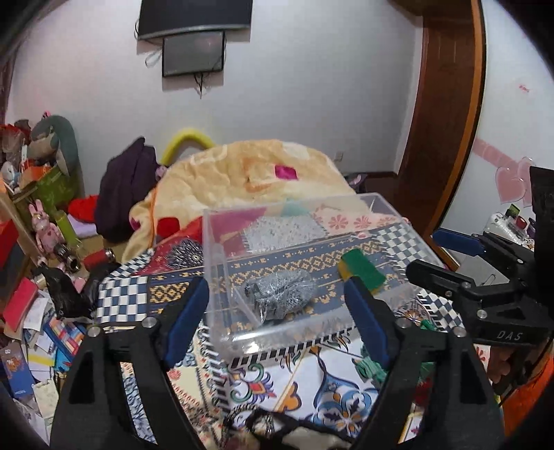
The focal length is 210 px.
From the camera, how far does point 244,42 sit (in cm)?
102.3

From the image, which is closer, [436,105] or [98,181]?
[98,181]

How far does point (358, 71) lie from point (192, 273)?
1924mm

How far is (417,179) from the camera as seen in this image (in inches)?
75.48

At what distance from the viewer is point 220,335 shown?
0.445ft

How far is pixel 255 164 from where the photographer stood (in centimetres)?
74.9

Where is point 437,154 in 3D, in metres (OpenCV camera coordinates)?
(1.579, -0.677, 1.580)

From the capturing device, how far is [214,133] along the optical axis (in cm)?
137.3

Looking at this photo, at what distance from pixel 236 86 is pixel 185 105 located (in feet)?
1.21

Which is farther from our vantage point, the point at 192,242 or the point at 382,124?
the point at 382,124

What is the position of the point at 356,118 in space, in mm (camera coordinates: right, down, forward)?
(711, -948, 1662)

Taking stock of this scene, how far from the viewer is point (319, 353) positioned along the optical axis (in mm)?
193

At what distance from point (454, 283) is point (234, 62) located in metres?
1.55

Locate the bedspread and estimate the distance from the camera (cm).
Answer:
[312,377], 17.1 cm

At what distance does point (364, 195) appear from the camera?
299mm

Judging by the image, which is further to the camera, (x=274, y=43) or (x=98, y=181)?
(x=98, y=181)

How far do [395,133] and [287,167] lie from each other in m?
1.85

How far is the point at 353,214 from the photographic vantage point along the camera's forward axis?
31.6cm
